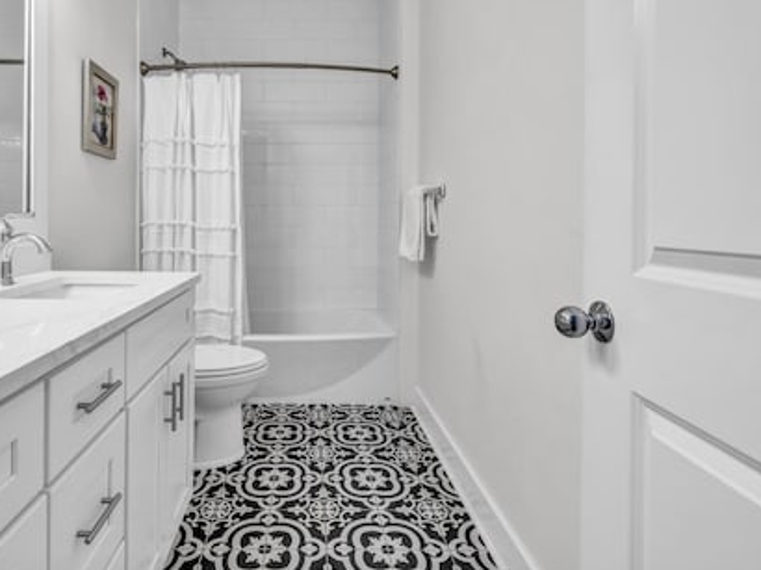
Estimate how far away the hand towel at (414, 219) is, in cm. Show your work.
Opposite edges: (417, 185), (411, 262)
Real size ~ 33.7 cm
Size in pixels = sqrt((417 - 411)**2 + (262 - 185)**2) = 77 px
Focal length ~ 500 px
Distance from the camera = focal length * real size / size in pixels = 500 * 33.7 / 77 = 218.8 cm
